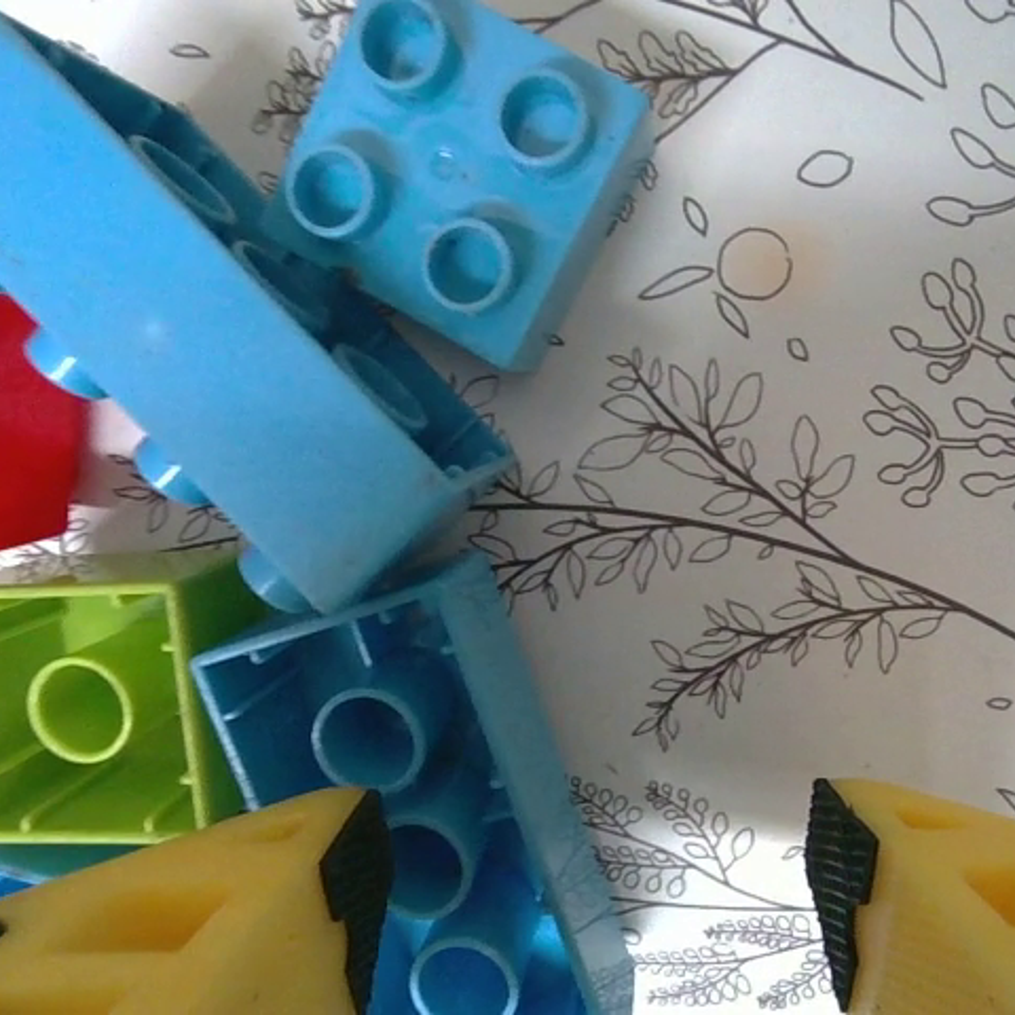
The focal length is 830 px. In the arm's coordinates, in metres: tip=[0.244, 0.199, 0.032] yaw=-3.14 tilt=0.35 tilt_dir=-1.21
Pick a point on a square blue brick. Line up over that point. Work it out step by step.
Square blue brick: pixel (466, 178)
Going straight down, the gripper lands at: (614, 749)
Offset right in the picture ≈ -0.013 m
Offset up in the picture ≈ 0.070 m
Picture right, in the arm's axes = (cos(yaw), sin(yaw)) = (cos(-3.14), sin(-3.14)) = (-1.000, -0.002)
Picture up, in the arm's axes = (-sin(yaw), cos(yaw)) = (0.002, -1.000)
Move = offset right × picture right + offset up × picture up = -0.013 × (-1.000, -0.002) + 0.070 × (0.002, -1.000) = (0.013, -0.070) m
Target = tip + move = (0.244, 0.199) + (0.013, -0.070) = (0.257, 0.129) m
Distance to move = √(0.013² + (-0.070)²) = 0.071 m
Already lined up (within 0.02 m)? 0.071 ≥ 0.02, so no
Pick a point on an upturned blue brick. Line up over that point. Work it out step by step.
Upturned blue brick: pixel (415, 785)
Going straight down, the gripper lands at: (614, 749)
Offset right in the picture ≈ -0.022 m
Offset up in the picture ≈ 0.003 m
Picture right, in the arm's axes = (cos(yaw), sin(yaw)) = (cos(-3.14), sin(-3.14)) = (-1.000, -0.002)
Picture up, in the arm's axes = (-sin(yaw), cos(yaw)) = (0.002, -1.000)
Move = offset right × picture right + offset up × picture up = -0.022 × (-1.000, -0.002) + 0.003 × (0.002, -1.000) = (0.022, -0.003) m
Target = tip + move = (0.244, 0.199) + (0.022, -0.003) = (0.266, 0.196) m
Distance to move = √(0.022² + (-0.003)²) = 0.022 m
Already lined up (within 0.02 m)? 0.022 ≥ 0.02, so no
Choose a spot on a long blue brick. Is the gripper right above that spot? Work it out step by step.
Long blue brick: pixel (182, 318)
Going straight down, the gripper lands at: (614, 749)
Offset right in the picture ≈ -0.038 m
Offset up in the picture ≈ 0.055 m
Picture right, in the arm's axes = (cos(yaw), sin(yaw)) = (cos(-3.14), sin(-3.14)) = (-1.000, -0.002)
Picture up, in the arm's axes = (-sin(yaw), cos(yaw)) = (0.002, -1.000)
Move = offset right × picture right + offset up × picture up = -0.038 × (-1.000, -0.002) + 0.055 × (0.002, -1.000) = (0.038, -0.055) m
Target = tip + move = (0.244, 0.199) + (0.038, -0.055) = (0.282, 0.144) m
Distance to move = √(0.038² + (-0.055)²) = 0.067 m
Lined up (within 0.02 m)? 0.067 ≥ 0.02, so no
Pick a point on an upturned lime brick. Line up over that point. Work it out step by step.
Upturned lime brick: pixel (64, 709)
Going straight down, the gripper lands at: (614, 749)
Offset right in the picture ≈ -0.066 m
Offset up in the picture ≈ 0.011 m
Picture right, in the arm's axes = (cos(yaw), sin(yaw)) = (cos(-3.14), sin(-3.14)) = (-1.000, -0.002)
Picture up, in the arm's axes = (-sin(yaw), cos(yaw)) = (0.002, -1.000)
Move = offset right × picture right + offset up × picture up = -0.066 × (-1.000, -0.002) + 0.011 × (0.002, -1.000) = (0.066, -0.011) m
Target = tip + move = (0.244, 0.199) + (0.066, -0.011) = (0.310, 0.188) m
Distance to move = √(0.066² + (-0.011)²) = 0.067 m
Already lined up (within 0.02 m)? 0.067 ≥ 0.02, so no
